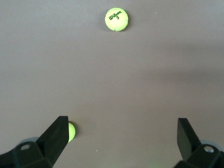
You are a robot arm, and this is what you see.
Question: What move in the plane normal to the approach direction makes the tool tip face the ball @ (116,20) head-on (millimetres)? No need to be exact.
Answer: 43 millimeters left; 139 millimeters up

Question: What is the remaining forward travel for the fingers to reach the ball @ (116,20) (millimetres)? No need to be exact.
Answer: 379 millimeters

